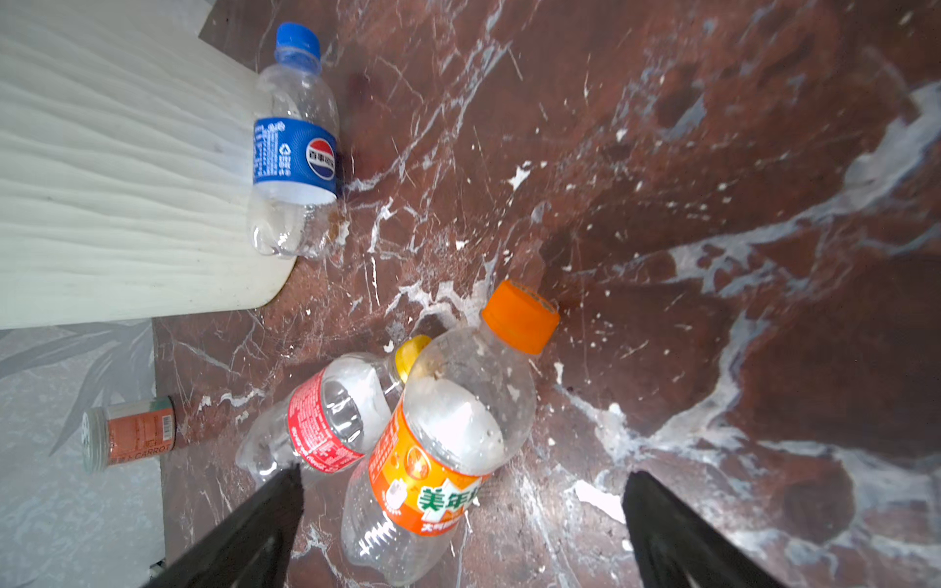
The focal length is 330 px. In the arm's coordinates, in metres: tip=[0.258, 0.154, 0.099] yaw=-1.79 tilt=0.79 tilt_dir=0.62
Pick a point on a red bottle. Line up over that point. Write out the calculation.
Red bottle: at (327, 427)
Going straight down, the gripper lands at: (562, 407)
Error right in the picture ≈ -0.118 m
Error up in the picture ≈ -0.017 m
Picture right, in the arm's axes = (cos(yaw), sin(yaw)) = (cos(-1.79), sin(-1.79)) = (-0.217, -0.976)
Picture up, in the arm's axes = (-sin(yaw), cos(yaw)) = (0.976, -0.217)
Move = error right · picture right + error up · picture up = -0.118 · (-0.217, -0.976) + (-0.017) · (0.976, -0.217) = (0.009, 0.119) m
Target = tip + move = (0.258, 0.154) + (0.009, 0.119) = (0.267, 0.273) m
Length of the move = √(0.009² + 0.119²) = 0.119 m
Lined up to begin with (within 0.02 m)? 0.119 ≥ 0.02, so no
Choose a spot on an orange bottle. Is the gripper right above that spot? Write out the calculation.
Orange bottle: at (447, 432)
Going straight down, the gripper lands at: (562, 407)
Error right in the picture ≈ -0.028 m
Error up in the picture ≈ -0.001 m
Picture right, in the arm's axes = (cos(yaw), sin(yaw)) = (cos(-1.79), sin(-1.79)) = (-0.217, -0.976)
Picture up, in the arm's axes = (-sin(yaw), cos(yaw)) = (0.976, -0.217)
Move = error right · picture right + error up · picture up = -0.028 · (-0.217, -0.976) + (-0.001) · (0.976, -0.217) = (0.005, 0.028) m
Target = tip + move = (0.258, 0.154) + (0.005, 0.028) = (0.263, 0.182) m
Length of the move = √(0.005² + 0.028²) = 0.028 m
Lined up (within 0.02 m)? 0.028 ≥ 0.02, so no
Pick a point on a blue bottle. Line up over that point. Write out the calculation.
Blue bottle: at (292, 153)
Going straight down, the gripper lands at: (562, 407)
Error right in the picture ≈ -0.167 m
Error up in the picture ≈ 0.147 m
Picture right, in the arm's axes = (cos(yaw), sin(yaw)) = (cos(-1.79), sin(-1.79)) = (-0.217, -0.976)
Picture up, in the arm's axes = (-sin(yaw), cos(yaw)) = (0.976, -0.217)
Move = error right · picture right + error up · picture up = -0.167 · (-0.217, -0.976) + 0.147 · (0.976, -0.217) = (0.180, 0.131) m
Target = tip + move = (0.258, 0.154) + (0.180, 0.131) = (0.438, 0.285) m
Length of the move = √(0.180² + 0.131²) = 0.223 m
Lined up to begin with (within 0.02 m)? 0.223 ≥ 0.02, so no
